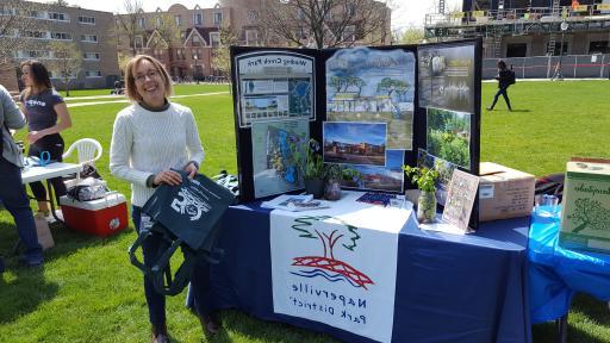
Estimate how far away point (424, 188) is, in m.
2.316
